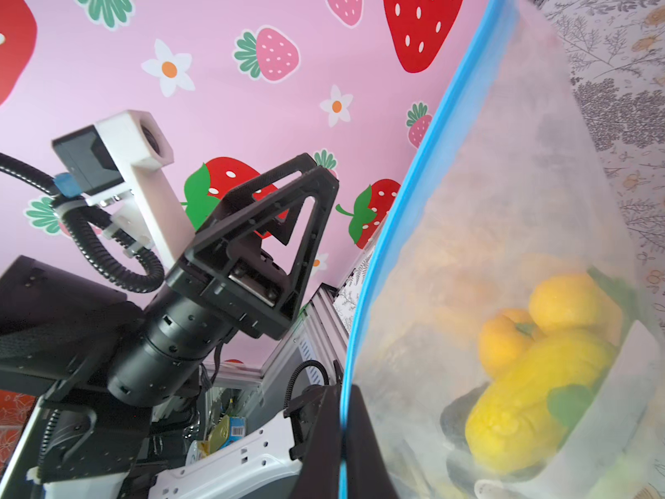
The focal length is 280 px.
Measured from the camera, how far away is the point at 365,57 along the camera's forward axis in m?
0.483

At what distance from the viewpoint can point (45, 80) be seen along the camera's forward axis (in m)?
0.365

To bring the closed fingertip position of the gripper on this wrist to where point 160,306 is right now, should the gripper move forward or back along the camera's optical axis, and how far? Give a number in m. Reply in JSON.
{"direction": "forward", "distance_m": 0.101}

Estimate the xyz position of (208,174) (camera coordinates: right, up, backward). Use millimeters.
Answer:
(-210, 121, -484)

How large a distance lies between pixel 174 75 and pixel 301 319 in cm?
52.1

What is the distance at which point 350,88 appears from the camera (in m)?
0.499

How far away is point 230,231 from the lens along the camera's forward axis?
0.146 meters

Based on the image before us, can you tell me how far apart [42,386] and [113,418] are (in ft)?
0.156

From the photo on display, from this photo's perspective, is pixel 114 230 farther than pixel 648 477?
No

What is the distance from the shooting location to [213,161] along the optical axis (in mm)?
477

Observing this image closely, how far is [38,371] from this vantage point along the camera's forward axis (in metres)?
0.173

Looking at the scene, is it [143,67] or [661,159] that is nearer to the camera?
[661,159]

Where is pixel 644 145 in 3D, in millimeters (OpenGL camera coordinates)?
(370, 116, -312)

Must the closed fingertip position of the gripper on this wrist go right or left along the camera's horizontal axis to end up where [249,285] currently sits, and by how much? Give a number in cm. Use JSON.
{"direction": "left", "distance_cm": 4.7}

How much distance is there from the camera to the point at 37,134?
38.7 cm

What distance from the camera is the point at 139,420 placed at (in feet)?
0.720

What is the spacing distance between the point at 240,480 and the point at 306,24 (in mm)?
599

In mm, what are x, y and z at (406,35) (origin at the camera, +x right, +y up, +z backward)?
(135, 361, -491)

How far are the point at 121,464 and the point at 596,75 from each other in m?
0.681

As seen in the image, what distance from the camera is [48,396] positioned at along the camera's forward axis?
0.190 m

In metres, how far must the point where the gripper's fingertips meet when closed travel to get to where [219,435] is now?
0.783

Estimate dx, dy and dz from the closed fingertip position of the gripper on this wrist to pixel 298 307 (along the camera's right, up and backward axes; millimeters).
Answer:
(-22, 18, -65)

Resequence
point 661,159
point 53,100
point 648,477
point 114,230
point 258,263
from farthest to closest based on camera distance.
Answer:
1. point 53,100
2. point 661,159
3. point 648,477
4. point 114,230
5. point 258,263

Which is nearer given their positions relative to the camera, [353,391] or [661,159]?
[353,391]

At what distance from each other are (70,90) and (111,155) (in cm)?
34.2

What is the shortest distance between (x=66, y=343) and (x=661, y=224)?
524 millimetres

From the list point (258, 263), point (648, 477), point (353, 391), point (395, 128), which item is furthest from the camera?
point (395, 128)
